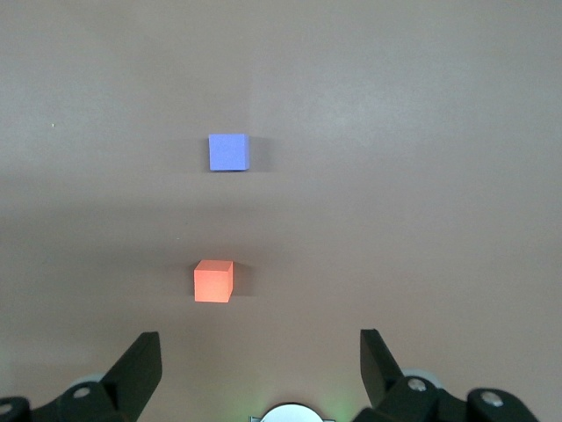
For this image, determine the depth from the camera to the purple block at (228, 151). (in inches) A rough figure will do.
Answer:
About 22 inches
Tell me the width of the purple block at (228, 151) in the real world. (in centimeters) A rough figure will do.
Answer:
About 7 centimeters
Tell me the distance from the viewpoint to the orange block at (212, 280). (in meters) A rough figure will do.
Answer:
About 0.62 meters
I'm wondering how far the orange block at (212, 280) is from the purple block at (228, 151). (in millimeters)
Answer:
About 233 millimeters
